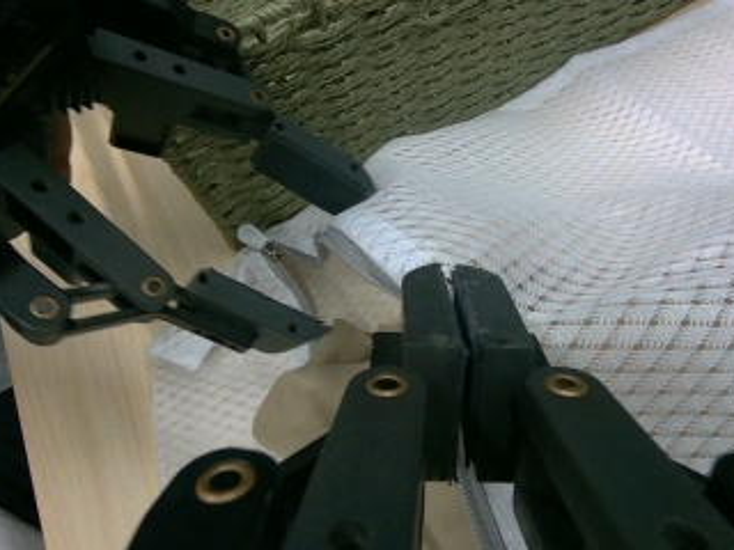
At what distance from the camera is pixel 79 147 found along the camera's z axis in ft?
1.18

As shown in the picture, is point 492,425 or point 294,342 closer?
point 492,425

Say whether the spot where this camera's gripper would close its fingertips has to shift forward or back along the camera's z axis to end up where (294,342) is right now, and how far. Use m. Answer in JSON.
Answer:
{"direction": "forward", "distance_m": 0.042}

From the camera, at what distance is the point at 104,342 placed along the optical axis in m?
0.27

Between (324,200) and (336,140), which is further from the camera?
(336,140)

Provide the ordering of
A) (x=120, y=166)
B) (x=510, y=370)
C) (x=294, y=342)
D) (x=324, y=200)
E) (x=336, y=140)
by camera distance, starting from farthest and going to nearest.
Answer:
(x=120, y=166) → (x=336, y=140) → (x=324, y=200) → (x=294, y=342) → (x=510, y=370)

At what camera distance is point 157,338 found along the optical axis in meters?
0.27

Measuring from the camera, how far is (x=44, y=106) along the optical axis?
0.13 m

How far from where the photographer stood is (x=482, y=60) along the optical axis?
270 millimetres

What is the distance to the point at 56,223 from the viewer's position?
121mm

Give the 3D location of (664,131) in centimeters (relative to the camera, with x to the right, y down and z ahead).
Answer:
(17.3, -8.3, 27.5)

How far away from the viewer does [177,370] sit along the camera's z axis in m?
0.25

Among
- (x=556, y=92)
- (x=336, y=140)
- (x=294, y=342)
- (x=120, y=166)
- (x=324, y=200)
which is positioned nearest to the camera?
(x=294, y=342)

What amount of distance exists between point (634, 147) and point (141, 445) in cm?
30.2

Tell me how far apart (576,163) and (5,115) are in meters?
0.25

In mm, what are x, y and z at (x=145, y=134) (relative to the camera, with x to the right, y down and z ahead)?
(-73, -47, 172)

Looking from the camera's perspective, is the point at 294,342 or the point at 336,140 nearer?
the point at 294,342

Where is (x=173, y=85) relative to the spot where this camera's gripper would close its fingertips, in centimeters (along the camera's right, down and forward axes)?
(-7.1, -5.9, 3.1)

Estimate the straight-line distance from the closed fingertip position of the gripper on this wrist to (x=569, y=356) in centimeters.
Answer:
3.5

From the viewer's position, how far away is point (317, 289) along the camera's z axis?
0.25 metres

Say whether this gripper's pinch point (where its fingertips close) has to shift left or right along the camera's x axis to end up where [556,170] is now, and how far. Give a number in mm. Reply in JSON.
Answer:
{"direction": "right", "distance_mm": 88}

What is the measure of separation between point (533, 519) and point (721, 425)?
86mm

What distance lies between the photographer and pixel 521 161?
0.28m

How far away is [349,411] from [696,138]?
294mm

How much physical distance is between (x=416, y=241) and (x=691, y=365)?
78 millimetres

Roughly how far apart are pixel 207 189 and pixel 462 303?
182 mm

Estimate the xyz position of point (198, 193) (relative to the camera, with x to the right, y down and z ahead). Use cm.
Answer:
(-7.9, -3.9, 24.3)
